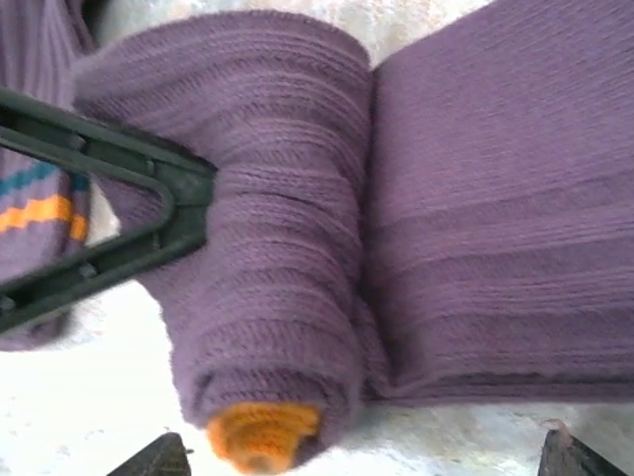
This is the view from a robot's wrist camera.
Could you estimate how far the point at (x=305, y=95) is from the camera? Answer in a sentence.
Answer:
Seen from the camera, the point at (x=305, y=95) lies at a depth of 110 mm.
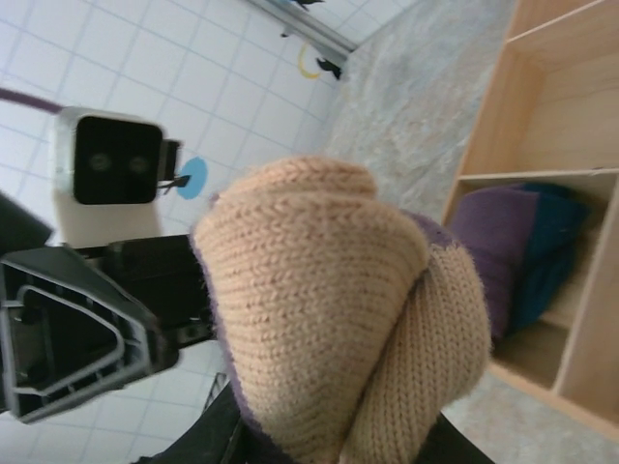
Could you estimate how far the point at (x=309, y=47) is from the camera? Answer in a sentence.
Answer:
Seen from the camera, the point at (x=309, y=47) lies at a depth of 786 mm.
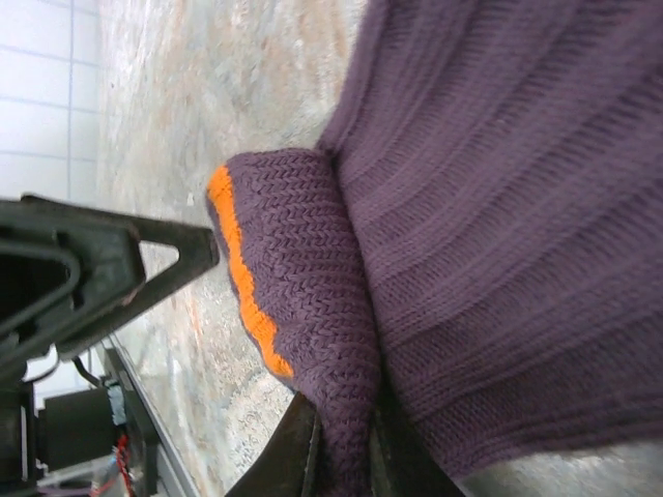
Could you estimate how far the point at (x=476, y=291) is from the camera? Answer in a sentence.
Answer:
Seen from the camera, the point at (x=476, y=291) lies at a depth of 75 mm.
